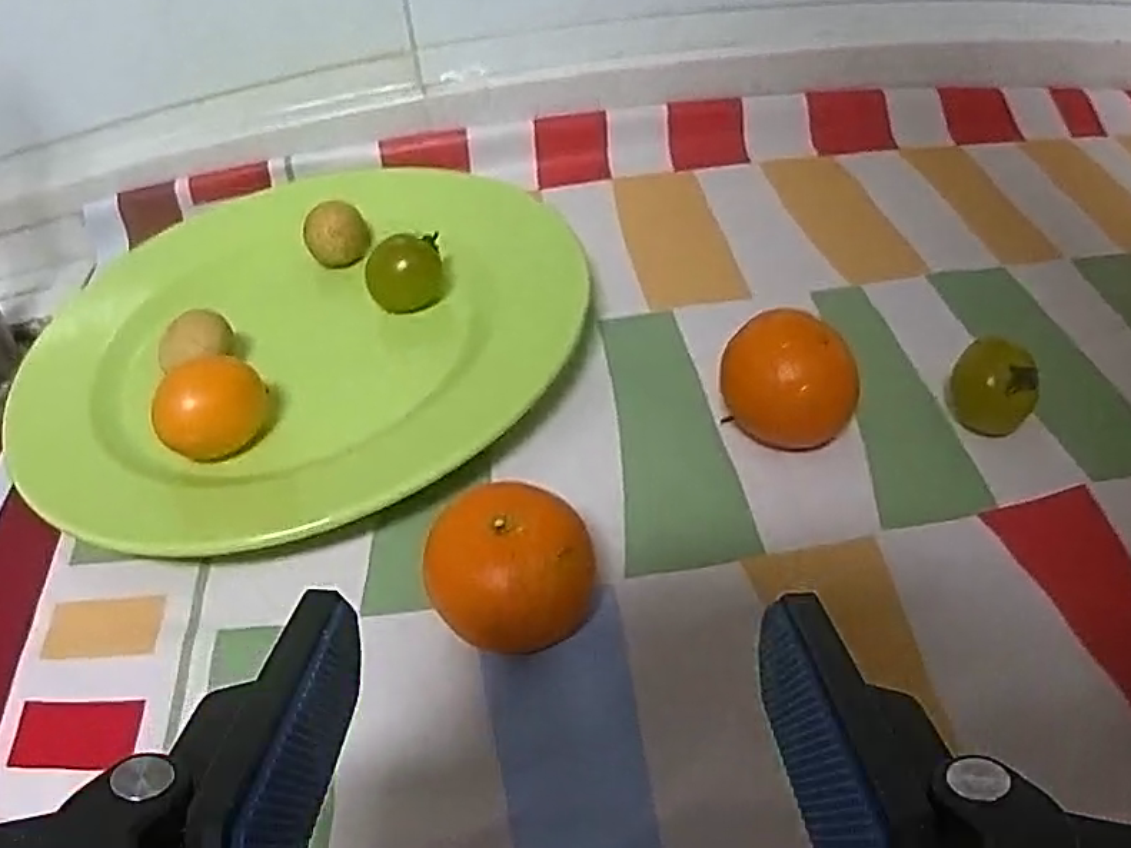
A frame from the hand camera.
1. If the camera wanted to lean toward the green tomato @ 994,379, which way would it lean, right or left?
right
2. If someone who confuses left with right were asked to point at the object on the right here, which would they point at, the green tomato @ 994,379 or the oval orange fruit @ 509,548?
the oval orange fruit
3. Moving your eyes downward from the top of the picture, which do you hit first: the oval orange fruit @ 509,548 or the green tomato @ 994,379?
the green tomato
